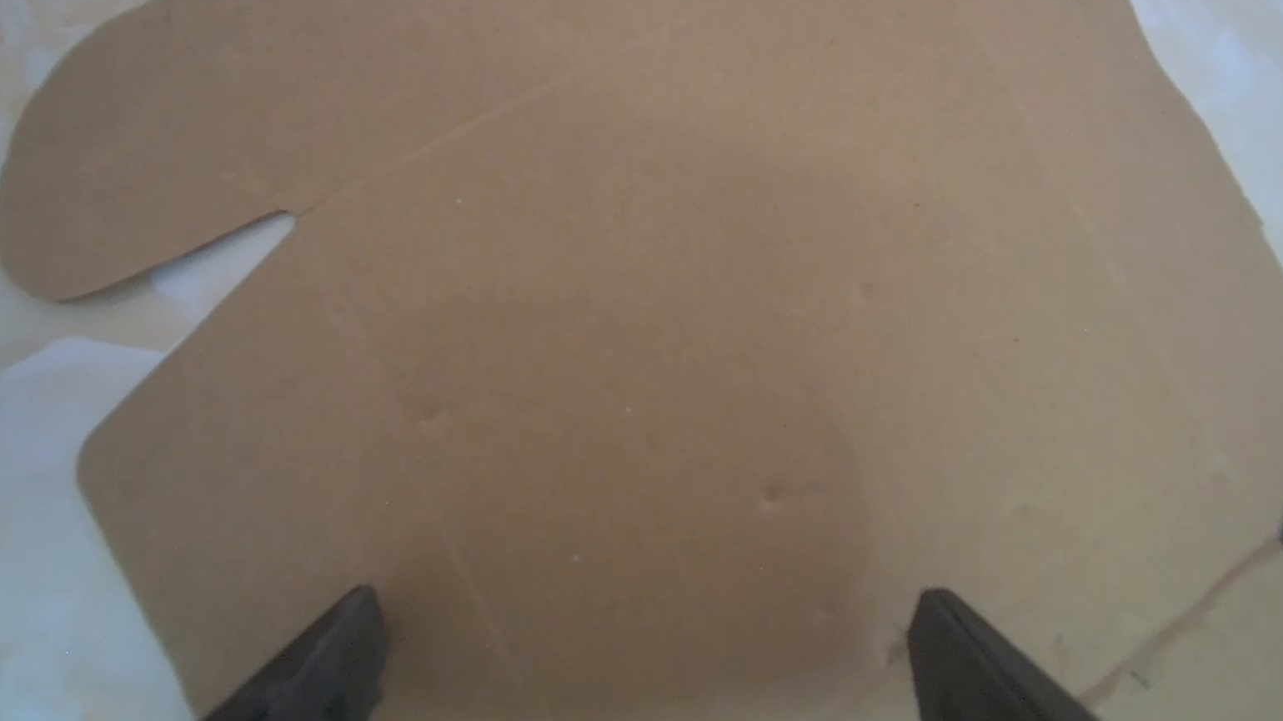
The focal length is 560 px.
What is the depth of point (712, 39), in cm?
11.5
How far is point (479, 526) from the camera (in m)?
0.096
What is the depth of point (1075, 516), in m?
0.112
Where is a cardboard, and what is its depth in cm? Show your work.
Position in the image: (724, 328)
Edge pixels: (121, 563), (1193, 117)
Apparent span = sqrt((1193 - 121)^2 + (563 - 117)^2) = 1161 px
Physical span: about 23.1 cm
Depth = focal length * physical span / apparent span = 560 * 23.1 / 1161 = 11.1 cm
